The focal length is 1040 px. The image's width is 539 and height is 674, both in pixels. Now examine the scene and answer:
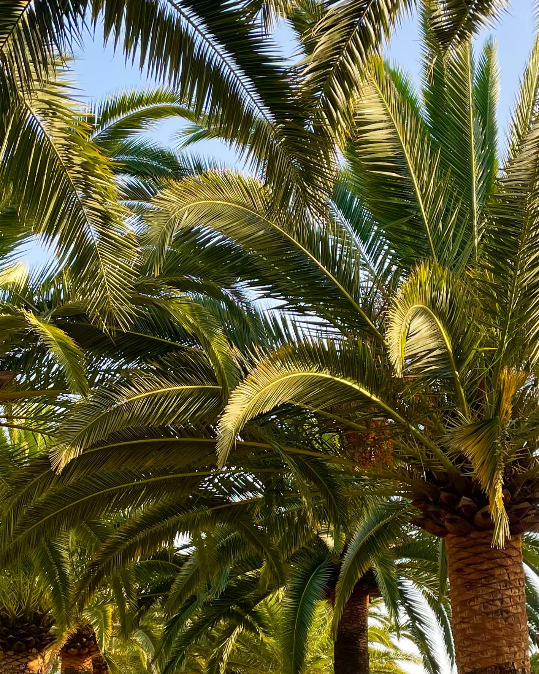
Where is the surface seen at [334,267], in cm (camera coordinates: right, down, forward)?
(59, -63, 968)

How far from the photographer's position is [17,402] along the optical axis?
10.7m

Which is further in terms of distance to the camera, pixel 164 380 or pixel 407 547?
pixel 407 547

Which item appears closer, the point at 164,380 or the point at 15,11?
the point at 15,11

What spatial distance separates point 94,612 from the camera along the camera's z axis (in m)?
21.9

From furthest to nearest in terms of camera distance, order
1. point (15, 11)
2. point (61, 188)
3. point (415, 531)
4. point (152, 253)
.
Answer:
point (415, 531)
point (152, 253)
point (61, 188)
point (15, 11)

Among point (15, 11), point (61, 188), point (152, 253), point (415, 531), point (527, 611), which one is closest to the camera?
point (15, 11)

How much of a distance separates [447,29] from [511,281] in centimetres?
344

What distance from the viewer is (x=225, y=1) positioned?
5552mm

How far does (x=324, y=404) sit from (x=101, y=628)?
14.8 meters

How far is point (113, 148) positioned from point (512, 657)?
6.37 metres

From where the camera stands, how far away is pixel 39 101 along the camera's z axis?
6344 mm

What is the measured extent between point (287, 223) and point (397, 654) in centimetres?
2059

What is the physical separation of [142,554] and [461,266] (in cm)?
564

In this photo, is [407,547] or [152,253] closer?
[152,253]

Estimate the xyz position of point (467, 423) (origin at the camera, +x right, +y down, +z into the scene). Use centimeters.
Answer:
(175, 77, 944)

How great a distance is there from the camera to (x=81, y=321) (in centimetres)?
1004

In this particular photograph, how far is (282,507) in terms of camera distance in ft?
42.8

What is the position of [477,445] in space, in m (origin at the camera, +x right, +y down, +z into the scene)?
(1.71, 0.90, 8.75)

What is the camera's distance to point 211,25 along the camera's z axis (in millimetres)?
5531

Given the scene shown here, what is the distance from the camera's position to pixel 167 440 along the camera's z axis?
10209 millimetres

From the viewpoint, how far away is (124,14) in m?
5.49

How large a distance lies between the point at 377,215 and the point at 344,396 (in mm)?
1915
